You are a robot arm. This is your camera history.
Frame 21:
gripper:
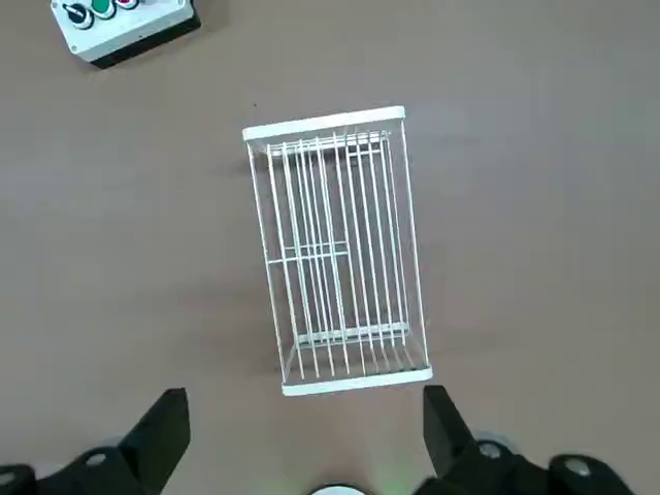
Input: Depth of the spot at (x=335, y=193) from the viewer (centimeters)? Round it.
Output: 61 centimeters
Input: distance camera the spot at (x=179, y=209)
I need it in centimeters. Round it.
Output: 62 centimeters
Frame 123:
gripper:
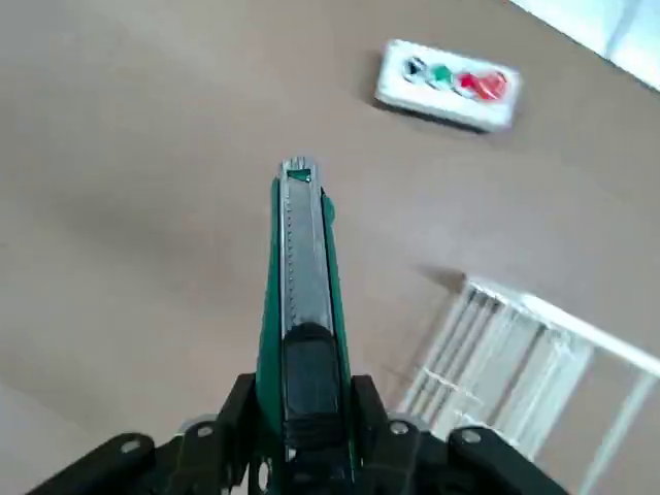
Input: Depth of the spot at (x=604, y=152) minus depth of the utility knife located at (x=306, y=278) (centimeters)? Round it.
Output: 42 centimeters
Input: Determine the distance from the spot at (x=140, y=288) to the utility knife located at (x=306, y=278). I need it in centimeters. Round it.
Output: 51 centimeters
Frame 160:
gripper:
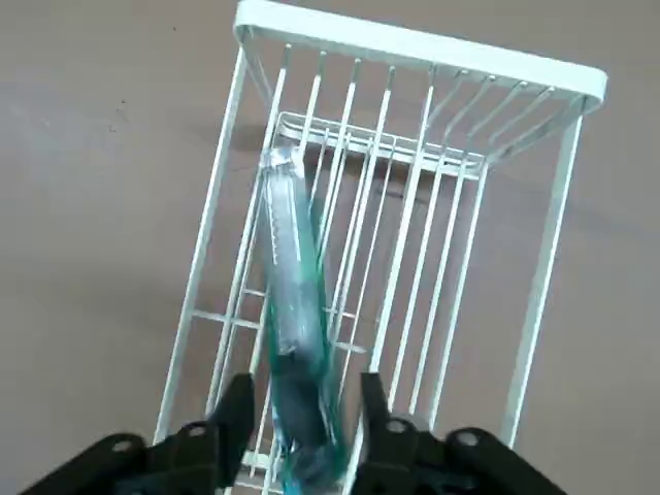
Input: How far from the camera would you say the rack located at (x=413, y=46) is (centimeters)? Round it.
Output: 18 centimeters
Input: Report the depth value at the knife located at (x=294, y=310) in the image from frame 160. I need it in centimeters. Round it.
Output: 18 centimeters
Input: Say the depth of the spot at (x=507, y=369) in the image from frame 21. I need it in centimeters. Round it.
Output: 64 centimeters
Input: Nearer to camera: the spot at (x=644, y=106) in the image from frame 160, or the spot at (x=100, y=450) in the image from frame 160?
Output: The spot at (x=100, y=450) in the image from frame 160
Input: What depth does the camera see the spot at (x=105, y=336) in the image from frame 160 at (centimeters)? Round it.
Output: 36 centimeters
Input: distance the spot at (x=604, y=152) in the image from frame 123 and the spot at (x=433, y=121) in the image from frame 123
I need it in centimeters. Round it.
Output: 26 centimeters
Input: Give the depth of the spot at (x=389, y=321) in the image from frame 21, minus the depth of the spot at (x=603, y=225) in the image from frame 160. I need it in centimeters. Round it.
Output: 24 centimeters
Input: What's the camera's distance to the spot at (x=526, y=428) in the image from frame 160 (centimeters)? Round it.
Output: 35 centimeters
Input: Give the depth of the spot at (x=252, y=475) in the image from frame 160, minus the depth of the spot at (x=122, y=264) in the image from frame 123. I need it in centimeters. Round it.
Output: -23 centimeters
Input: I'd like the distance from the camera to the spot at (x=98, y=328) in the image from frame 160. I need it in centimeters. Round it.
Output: 36 centimeters
